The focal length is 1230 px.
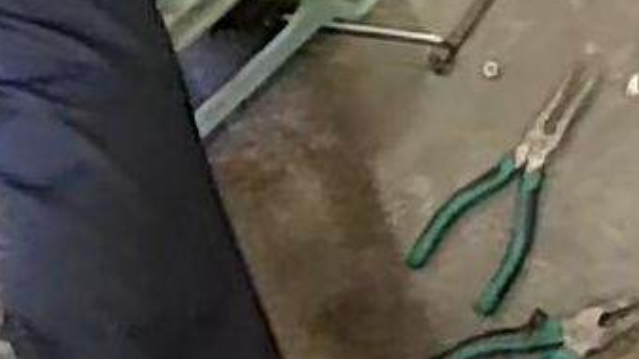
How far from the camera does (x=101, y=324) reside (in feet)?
2.012

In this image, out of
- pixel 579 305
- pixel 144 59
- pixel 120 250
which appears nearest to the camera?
pixel 120 250

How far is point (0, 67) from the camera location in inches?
26.65

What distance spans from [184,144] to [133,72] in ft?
0.155

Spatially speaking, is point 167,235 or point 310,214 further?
point 310,214

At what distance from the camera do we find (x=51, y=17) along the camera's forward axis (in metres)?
0.680

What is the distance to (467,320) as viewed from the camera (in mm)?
899

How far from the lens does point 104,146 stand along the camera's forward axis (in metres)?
0.636

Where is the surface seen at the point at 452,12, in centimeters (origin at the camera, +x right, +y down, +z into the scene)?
(10.1, -12.7, 93.2)

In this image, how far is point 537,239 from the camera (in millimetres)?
898

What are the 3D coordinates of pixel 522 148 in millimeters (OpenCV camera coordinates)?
(150, -23, 903)

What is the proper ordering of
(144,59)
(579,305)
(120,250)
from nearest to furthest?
(120,250)
(144,59)
(579,305)

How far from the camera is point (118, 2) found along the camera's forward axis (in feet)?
2.328

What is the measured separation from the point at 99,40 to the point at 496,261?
356 mm

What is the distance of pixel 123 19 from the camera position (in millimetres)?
702

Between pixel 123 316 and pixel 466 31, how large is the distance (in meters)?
0.419

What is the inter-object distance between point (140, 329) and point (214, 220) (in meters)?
0.087

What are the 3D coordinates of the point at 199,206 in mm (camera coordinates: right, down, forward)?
(-65, 15, 672)

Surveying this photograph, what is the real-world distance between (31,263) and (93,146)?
6.6cm

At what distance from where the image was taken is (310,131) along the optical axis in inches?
37.75

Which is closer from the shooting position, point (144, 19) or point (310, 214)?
point (144, 19)

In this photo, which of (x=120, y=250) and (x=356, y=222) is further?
(x=356, y=222)

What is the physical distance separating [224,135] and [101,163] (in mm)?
349
